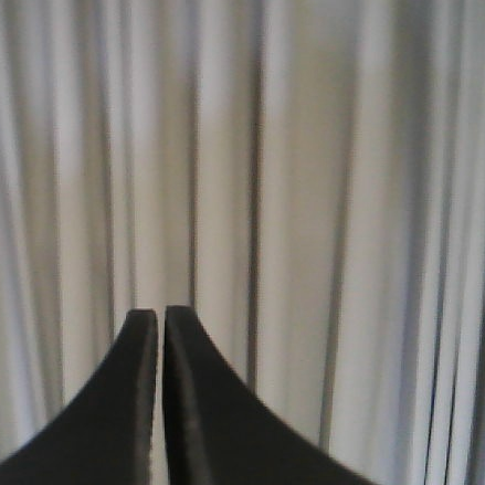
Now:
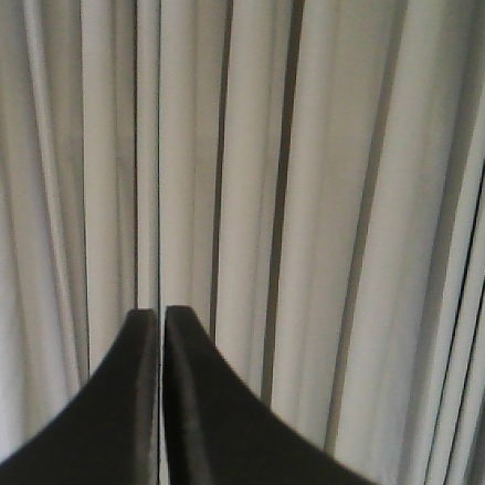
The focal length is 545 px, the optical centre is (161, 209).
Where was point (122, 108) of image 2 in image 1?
[97, 213]
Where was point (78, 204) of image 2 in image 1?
[55, 307]
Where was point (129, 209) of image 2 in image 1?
[106, 309]
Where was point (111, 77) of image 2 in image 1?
[85, 186]
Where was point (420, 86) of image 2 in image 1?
[376, 190]
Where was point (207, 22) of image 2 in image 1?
[175, 134]
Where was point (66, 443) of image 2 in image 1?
on the gripper
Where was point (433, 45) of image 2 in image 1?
[385, 154]
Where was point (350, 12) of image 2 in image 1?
[307, 125]
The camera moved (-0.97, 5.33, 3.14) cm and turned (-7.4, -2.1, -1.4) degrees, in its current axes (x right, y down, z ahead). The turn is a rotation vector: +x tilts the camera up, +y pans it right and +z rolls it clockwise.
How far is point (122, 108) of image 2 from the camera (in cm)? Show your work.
In image 1: (97, 213)
Lens distortion: small
Corrected for the turn = (97, 213) rotated by (7.4, 2.1, 1.4) degrees = (118, 141)
Shift in y = 141 - 108 = 33 px
Pixels from centre = 141 - 209 = -68 px
Depth = (focal length * move down - pixels from centre * move ahead) / shift = (545 * 5.33 - (-68) * 3.14) / 33 = (2904.85 - (-213.52)) / 33 = 3118.37 / 33 = 94.5 cm
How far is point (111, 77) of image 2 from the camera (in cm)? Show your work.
In image 1: (85, 186)
Lens distortion: small
Corrected for the turn = (85, 186) rotated by (7.4, 2.1, 1.4) degrees = (106, 113)
Shift in y = 113 - 77 = 36 px
Pixels from centre = 113 - 209 = -96 px
Depth = (focal length * move down - pixels from centre * move ahead) / shift = (545 * 5.33 - (-96) * 3.14) / 36 = (2904.85 - (-301.44)) / 36 = 3206.29 / 36 = 89.1 cm
